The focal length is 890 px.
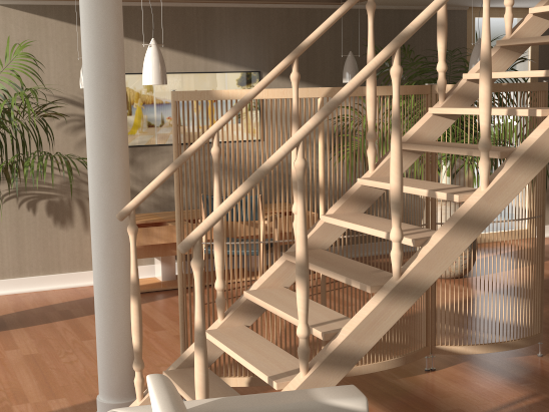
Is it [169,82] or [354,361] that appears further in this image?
[169,82]

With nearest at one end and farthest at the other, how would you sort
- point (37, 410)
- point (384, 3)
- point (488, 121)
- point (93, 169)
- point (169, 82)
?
point (488, 121)
point (93, 169)
point (37, 410)
point (169, 82)
point (384, 3)

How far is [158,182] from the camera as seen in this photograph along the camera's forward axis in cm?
408

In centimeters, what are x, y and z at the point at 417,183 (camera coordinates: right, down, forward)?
(67, -10, 416)

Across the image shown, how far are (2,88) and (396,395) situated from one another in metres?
3.39

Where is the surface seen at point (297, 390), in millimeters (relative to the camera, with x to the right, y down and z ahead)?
(80, 655, 3153)

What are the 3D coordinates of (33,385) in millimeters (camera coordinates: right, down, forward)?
(-1374, 1023, 5028)

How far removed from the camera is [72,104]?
7441 mm

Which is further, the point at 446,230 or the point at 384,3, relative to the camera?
the point at 384,3

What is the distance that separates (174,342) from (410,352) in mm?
1644

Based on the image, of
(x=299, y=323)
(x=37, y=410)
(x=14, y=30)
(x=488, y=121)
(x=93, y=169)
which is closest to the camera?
(x=299, y=323)

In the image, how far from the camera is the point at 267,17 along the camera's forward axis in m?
8.06

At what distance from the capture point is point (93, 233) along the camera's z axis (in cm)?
431

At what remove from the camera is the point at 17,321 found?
21.2 feet

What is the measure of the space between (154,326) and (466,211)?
3.19m

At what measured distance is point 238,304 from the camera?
14.2 ft

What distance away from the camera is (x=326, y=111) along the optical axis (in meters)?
3.35

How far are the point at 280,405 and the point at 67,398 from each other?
216cm

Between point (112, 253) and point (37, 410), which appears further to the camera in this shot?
point (37, 410)

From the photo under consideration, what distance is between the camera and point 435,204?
5.05 meters

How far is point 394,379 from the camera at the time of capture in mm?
5025

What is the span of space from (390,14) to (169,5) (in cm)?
221

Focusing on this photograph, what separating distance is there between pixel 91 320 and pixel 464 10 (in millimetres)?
4902
